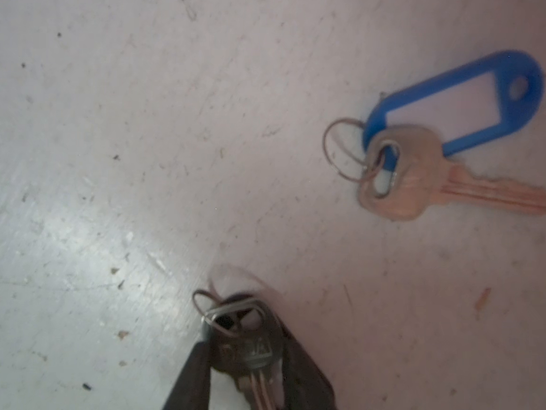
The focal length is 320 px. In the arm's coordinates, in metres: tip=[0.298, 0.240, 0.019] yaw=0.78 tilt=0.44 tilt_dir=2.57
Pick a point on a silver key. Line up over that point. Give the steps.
Silver key: pixel (246, 356)
Where the gripper would land: (240, 349)
Error right in the picture: about 0.002 m
Error up in the picture: about -0.002 m
Picture right, in the arm's axes = (cos(yaw), sin(yaw)) = (cos(0.78), sin(0.78)) = (0.711, 0.703)
Picture up, in the arm's axes = (-sin(yaw), cos(yaw)) = (-0.703, 0.711)
Move = error right * picture right + error up * picture up = 0.002 * (0.711, 0.703) + (-0.002) * (-0.703, 0.711) = (0.003, 0.000) m
Target = tip + move = (0.298, 0.240) + (0.003, 0.000) = (0.301, 0.240) m
Distance to move = sqrt(0.003^2 + 0.000^2) = 0.003 m
Already lined up (within 0.02 m)? 0.003 < 0.02, so yes
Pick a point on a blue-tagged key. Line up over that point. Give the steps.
Blue-tagged key: pixel (478, 102)
Where the gripper would land: (240, 349)
Error right in the picture: about 0.068 m
Error up in the picture: about 0.070 m
Picture right, in the arm's axes = (cos(yaw), sin(yaw)) = (cos(0.78), sin(0.78)) = (0.711, 0.703)
Picture up, in the arm's axes = (-sin(yaw), cos(yaw)) = (-0.703, 0.711)
Move = error right * picture right + error up * picture up = 0.068 * (0.711, 0.703) + 0.070 * (-0.703, 0.711) = (-0.001, 0.098) m
Target = tip + move = (0.298, 0.240) + (-0.001, 0.098) = (0.297, 0.338) m
Distance to move = sqrt((-0.001)^2 + 0.098^2) = 0.098 m
Already lined up (within 0.02 m)? 0.098 >= 0.02, so no
